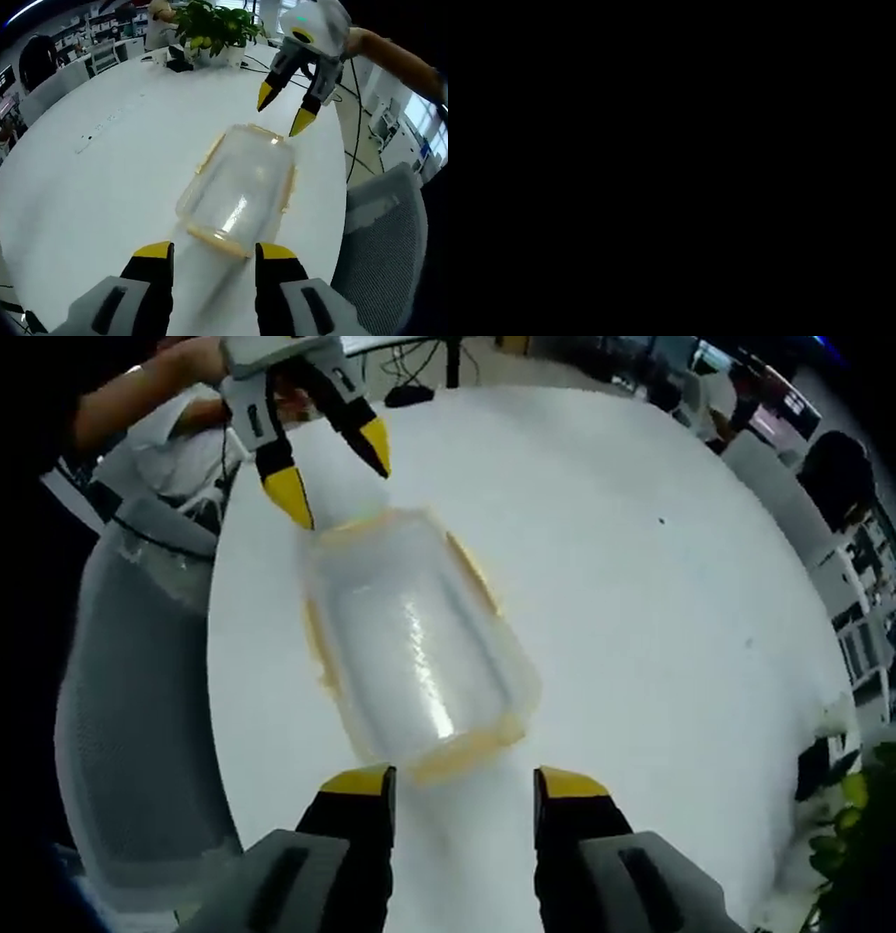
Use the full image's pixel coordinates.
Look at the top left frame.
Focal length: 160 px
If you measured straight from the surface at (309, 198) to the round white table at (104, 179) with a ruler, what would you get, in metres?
0.381 metres
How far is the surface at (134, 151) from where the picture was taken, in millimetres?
283 millimetres
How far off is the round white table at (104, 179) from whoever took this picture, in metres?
0.237 metres
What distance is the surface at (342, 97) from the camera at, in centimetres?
307.9 centimetres
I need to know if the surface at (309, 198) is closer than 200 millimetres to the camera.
nope
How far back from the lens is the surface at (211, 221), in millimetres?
223 millimetres
